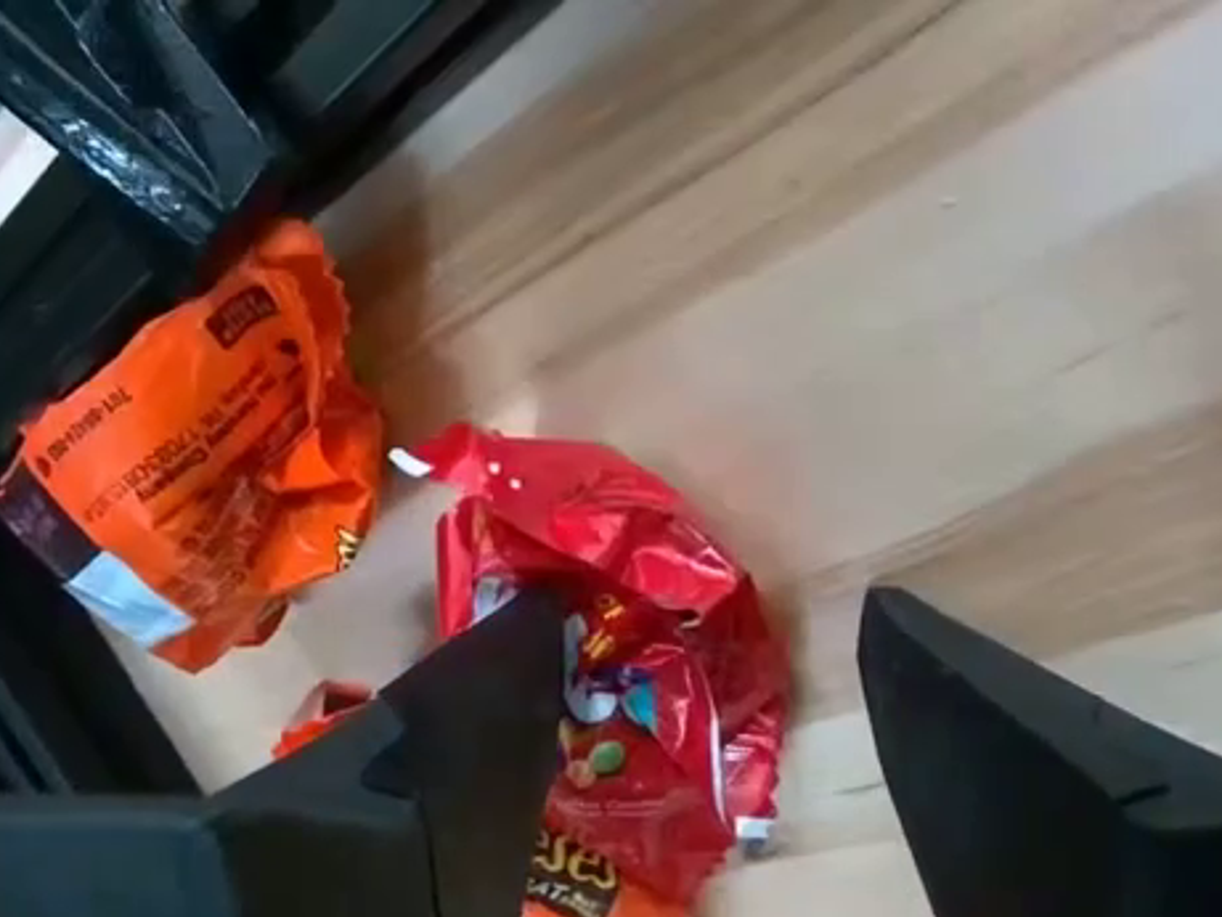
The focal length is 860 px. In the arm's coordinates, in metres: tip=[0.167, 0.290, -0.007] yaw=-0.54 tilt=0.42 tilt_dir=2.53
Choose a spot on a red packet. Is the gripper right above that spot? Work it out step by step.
Red packet: pixel (592, 637)
Spot straight below the gripper: (726, 634)
Offset right in the picture ≈ -0.011 m
Offset up in the picture ≈ 0.004 m
Picture right, in the arm's axes = (cos(yaw), sin(yaw)) = (cos(-0.54), sin(-0.54)) = (0.858, -0.514)
Picture up, in the arm's axes = (-sin(yaw), cos(yaw)) = (0.514, 0.858)
Move = offset right × picture right + offset up × picture up = -0.011 × (0.858, -0.514) + 0.004 × (0.514, 0.858) = (-0.007, 0.009) m
Goal = tip + move = (0.167, 0.290) + (-0.007, 0.009) = (0.160, 0.299) m
Distance to move = √((-0.007)² + 0.009²) = 0.011 m
Lined up (within 0.02 m)? 0.011 < 0.02, so yes
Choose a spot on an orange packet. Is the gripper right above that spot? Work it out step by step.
Orange packet: pixel (194, 451)
Spot straight below the gripper: (726, 634)
Offset right in the picture ≈ -0.055 m
Offset up in the picture ≈ 0.025 m
Picture right, in the arm's axes = (cos(yaw), sin(yaw)) = (cos(-0.54), sin(-0.54)) = (0.858, -0.514)
Picture up, in the arm's axes = (-sin(yaw), cos(yaw)) = (0.514, 0.858)
Move = offset right × picture right + offset up × picture up = -0.055 × (0.858, -0.514) + 0.025 × (0.514, 0.858) = (-0.034, 0.050) m
Goal = tip + move = (0.167, 0.290) + (-0.034, 0.050) = (0.133, 0.340) m
Distance to move = √((-0.034)² + 0.050²) = 0.060 m
Lined up (within 0.02 m)? 0.060 ≥ 0.02, so no
